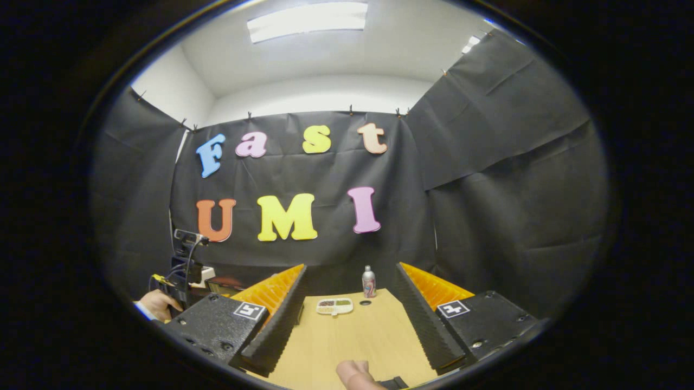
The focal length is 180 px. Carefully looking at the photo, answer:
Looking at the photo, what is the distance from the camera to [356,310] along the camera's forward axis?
59.5 centimetres

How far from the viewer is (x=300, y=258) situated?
0.868 metres

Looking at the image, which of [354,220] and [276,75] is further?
[276,75]

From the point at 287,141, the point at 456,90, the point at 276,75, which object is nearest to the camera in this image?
the point at 456,90

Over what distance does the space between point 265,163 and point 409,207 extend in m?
0.908

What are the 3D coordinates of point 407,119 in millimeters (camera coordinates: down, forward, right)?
(-652, 1096, 436)

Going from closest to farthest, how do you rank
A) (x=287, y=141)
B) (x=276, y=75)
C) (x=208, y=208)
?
1. (x=208, y=208)
2. (x=287, y=141)
3. (x=276, y=75)

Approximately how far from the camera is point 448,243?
787 mm

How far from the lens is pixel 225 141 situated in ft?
2.945

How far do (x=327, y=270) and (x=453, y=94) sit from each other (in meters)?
1.291

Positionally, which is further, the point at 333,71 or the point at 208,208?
the point at 333,71

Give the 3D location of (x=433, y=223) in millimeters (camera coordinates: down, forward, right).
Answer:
(166, 940, 507)

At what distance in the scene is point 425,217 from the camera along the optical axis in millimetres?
952

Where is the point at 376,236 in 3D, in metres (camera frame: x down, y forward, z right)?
(0.235, 0.935, 0.157)

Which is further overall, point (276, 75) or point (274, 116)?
point (276, 75)

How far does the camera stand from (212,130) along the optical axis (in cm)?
85.6

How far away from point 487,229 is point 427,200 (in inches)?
18.05

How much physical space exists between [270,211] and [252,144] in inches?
20.41

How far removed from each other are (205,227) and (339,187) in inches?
34.00

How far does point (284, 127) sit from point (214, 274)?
1.159 meters

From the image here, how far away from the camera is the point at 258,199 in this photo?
2.974 ft

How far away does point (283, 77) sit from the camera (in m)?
1.458

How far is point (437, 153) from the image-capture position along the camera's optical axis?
2.789 feet
